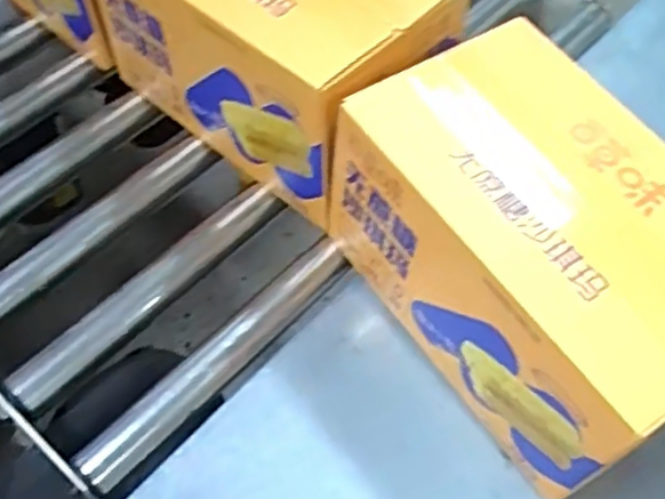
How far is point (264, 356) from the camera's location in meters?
0.480

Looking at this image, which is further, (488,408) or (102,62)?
(102,62)

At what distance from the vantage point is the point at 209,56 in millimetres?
476

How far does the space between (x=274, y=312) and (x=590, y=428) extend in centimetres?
21.7

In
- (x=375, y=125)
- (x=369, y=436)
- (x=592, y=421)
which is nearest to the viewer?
(x=592, y=421)

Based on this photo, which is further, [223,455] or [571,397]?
[223,455]

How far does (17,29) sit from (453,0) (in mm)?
376

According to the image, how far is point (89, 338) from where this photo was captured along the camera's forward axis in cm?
47.9

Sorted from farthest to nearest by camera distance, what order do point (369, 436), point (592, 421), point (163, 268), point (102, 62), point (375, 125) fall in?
point (102, 62)
point (163, 268)
point (369, 436)
point (375, 125)
point (592, 421)

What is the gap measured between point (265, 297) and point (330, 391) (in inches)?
3.00

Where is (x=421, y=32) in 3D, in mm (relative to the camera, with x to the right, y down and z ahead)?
(53, -130, 450)

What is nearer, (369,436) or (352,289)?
(369,436)

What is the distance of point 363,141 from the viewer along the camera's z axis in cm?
40.5

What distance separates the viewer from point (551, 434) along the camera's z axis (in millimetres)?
381

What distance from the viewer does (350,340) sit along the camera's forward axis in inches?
19.26

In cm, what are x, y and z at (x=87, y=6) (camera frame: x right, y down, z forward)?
(-17.7, -17.6, 54.9)

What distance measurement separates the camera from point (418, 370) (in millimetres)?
474

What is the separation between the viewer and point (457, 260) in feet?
1.304

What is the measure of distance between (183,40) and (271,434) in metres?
0.253

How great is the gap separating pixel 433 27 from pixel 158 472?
30.8 cm

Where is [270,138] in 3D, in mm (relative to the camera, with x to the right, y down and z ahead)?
(-40, -71, 484)

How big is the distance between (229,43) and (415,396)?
0.241 meters

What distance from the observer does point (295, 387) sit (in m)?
0.467
